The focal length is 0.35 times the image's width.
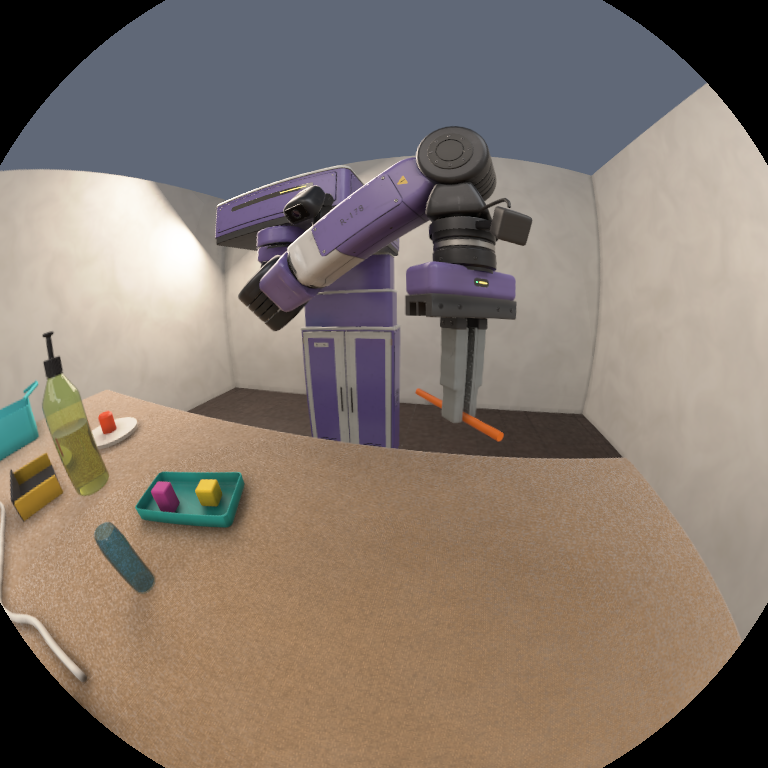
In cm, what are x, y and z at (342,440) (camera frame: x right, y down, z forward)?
(-23.4, 31.9, 147.0)

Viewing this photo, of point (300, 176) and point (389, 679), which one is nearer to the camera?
point (389, 679)

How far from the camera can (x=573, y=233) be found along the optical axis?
74.80 inches

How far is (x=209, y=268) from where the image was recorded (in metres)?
2.65

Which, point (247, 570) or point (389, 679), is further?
point (247, 570)

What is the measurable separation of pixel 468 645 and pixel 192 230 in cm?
377.0

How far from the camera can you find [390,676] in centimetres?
13.0

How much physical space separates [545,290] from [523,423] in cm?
132.9

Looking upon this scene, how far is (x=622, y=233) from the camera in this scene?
140.9 centimetres

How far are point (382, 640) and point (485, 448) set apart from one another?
196.0 cm

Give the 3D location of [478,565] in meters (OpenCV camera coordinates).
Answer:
(0.112, 0.215, 0.251)

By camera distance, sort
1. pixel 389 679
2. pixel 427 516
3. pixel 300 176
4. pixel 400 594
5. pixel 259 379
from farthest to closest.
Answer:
pixel 259 379 → pixel 300 176 → pixel 427 516 → pixel 400 594 → pixel 389 679

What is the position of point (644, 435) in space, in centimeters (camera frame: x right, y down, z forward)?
(198.0, 39.1, 130.5)

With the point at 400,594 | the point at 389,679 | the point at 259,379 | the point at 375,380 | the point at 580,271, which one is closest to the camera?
the point at 389,679

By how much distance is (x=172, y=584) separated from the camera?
181 mm

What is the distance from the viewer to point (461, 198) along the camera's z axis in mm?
190

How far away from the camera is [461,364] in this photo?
0.25 m

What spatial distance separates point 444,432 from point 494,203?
7.127ft

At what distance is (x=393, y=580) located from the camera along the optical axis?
24.1 cm

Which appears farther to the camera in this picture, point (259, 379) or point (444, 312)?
point (259, 379)

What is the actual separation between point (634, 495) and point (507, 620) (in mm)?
346

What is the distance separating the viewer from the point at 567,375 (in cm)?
235.5

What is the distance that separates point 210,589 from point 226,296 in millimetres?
3708
